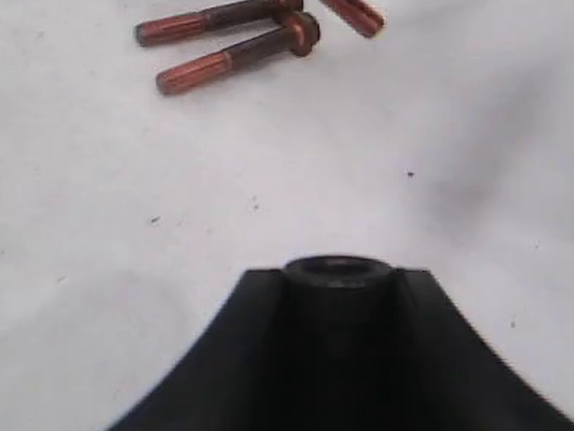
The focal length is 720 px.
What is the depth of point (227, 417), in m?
0.075
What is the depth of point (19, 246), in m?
0.214
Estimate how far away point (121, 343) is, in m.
0.208
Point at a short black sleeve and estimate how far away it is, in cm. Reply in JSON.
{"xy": [336, 386], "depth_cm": 10.4}
